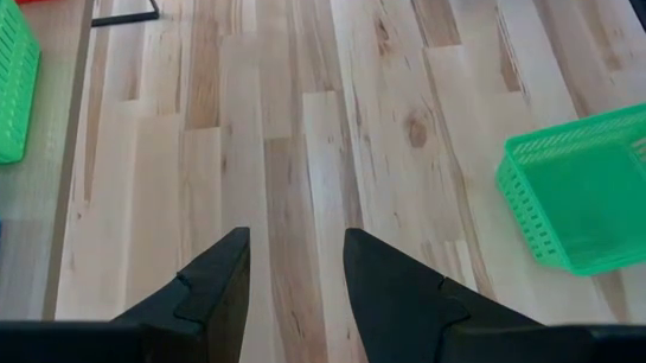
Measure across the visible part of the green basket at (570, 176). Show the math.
Real size ≈ 11.8 cm
Opposite edges: (566, 124), (602, 271)
Size in the image = √((602 - 566)² + (271 - 124)²) = 151 px
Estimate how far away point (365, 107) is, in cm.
39.8
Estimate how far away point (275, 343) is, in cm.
32.8
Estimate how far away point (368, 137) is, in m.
0.387
